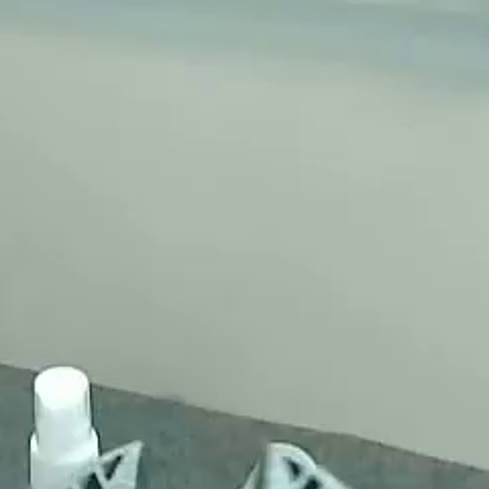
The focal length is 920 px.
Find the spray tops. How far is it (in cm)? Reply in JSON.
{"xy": [62, 410], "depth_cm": 28.7}
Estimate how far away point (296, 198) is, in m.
0.452
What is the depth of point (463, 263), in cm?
44.1
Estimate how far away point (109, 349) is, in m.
0.530
